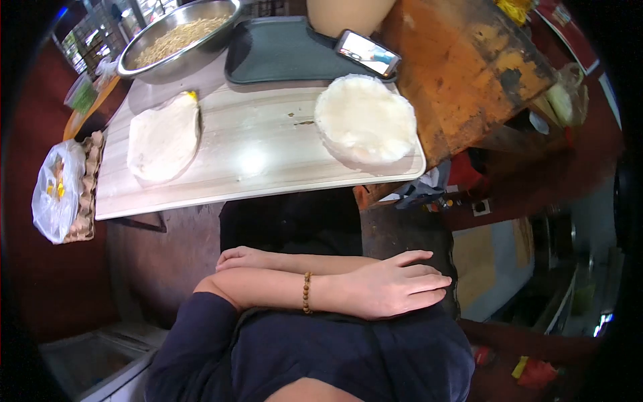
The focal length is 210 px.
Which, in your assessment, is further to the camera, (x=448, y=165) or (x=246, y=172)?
(x=448, y=165)

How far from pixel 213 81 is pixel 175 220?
89.6 centimetres

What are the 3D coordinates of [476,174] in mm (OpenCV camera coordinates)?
(695, -115, 696)

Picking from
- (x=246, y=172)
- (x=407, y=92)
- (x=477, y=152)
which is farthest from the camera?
(x=477, y=152)

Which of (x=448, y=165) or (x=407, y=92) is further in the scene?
(x=448, y=165)

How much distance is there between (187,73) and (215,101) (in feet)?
0.505

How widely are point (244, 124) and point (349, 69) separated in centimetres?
29.7

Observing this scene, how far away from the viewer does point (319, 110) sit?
378 millimetres

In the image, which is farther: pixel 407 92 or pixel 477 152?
pixel 477 152

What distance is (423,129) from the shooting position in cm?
41.8

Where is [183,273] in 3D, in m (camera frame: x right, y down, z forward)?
(-0.751, 0.409, 0.927)

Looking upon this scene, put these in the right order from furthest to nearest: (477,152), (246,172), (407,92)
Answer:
(477,152) → (407,92) → (246,172)

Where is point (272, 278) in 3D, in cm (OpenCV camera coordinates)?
(-6.4, 11.0, 27.2)

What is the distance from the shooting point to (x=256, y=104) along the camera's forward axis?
1.300 feet

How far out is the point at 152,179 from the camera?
316 mm

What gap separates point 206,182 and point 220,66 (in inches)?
12.09

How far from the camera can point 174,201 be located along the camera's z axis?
1.108 ft

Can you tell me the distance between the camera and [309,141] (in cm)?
39.1

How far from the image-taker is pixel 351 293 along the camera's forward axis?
22.1 cm

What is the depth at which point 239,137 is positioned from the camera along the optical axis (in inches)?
14.78

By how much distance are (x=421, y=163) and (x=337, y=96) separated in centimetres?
23.6

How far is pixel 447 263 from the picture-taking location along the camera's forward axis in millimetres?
1135

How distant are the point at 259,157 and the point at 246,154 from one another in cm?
2.7
